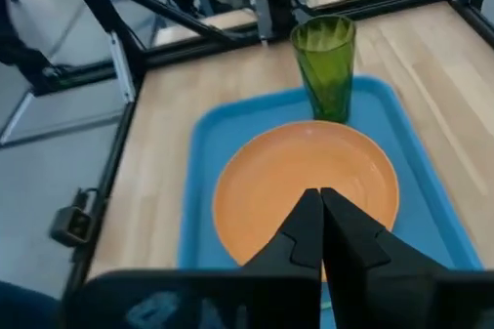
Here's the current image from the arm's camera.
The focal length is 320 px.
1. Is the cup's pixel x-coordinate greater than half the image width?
yes
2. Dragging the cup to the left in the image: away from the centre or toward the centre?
toward the centre
